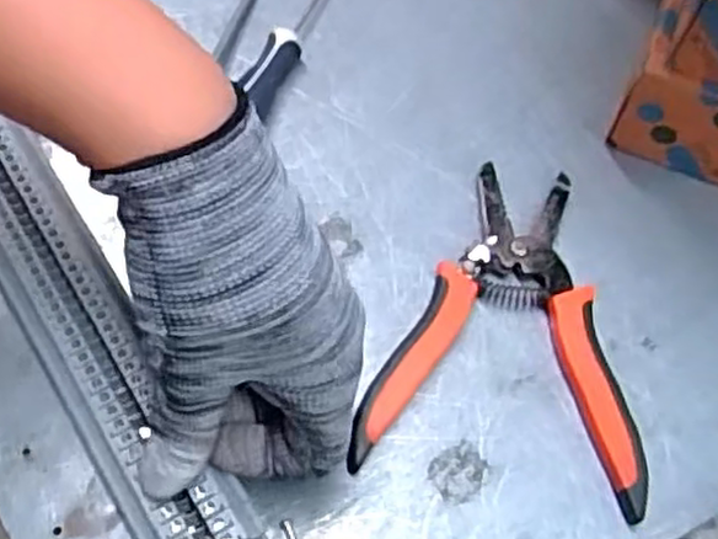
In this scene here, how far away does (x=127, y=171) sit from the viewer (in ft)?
0.78

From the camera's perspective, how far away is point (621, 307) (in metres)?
0.40

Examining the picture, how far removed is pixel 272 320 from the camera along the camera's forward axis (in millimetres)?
263

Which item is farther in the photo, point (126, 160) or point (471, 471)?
point (471, 471)

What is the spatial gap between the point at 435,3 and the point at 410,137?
3.47 inches

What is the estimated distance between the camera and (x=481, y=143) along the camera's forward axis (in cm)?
43.9

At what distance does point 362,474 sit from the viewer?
0.35 metres

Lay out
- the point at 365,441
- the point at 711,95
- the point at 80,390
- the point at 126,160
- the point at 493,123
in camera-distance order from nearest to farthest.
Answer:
1. the point at 126,160
2. the point at 80,390
3. the point at 365,441
4. the point at 711,95
5. the point at 493,123

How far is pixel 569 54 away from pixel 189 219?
0.29 m

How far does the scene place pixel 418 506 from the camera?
0.35m

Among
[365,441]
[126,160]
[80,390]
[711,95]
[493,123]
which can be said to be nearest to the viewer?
[126,160]

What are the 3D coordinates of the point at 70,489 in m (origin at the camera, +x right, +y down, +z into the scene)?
(-0.121, 0.092, 0.344)

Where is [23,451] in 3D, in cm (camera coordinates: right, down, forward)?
(-14.3, 7.7, 35.0)

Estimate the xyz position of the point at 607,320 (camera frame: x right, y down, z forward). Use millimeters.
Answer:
(110, 24, 392)

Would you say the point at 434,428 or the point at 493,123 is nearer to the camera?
the point at 434,428

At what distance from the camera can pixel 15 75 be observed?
22.8 cm

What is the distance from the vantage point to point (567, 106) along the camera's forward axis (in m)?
0.45

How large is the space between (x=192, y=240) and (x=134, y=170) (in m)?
0.03

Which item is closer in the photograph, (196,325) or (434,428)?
(196,325)

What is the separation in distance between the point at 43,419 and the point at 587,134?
0.29m

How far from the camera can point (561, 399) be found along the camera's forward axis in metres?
0.38

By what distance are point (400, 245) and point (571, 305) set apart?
82 millimetres

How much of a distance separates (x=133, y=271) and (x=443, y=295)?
0.17 meters
